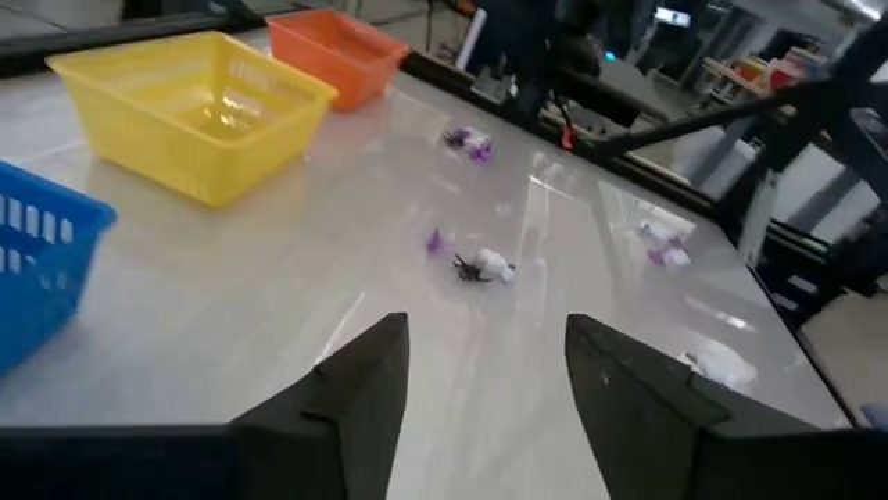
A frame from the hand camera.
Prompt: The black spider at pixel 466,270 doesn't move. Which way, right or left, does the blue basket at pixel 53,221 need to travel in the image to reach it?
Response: Right.

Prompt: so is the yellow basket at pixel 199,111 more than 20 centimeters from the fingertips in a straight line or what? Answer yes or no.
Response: Yes.

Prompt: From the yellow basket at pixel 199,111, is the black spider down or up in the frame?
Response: Down.

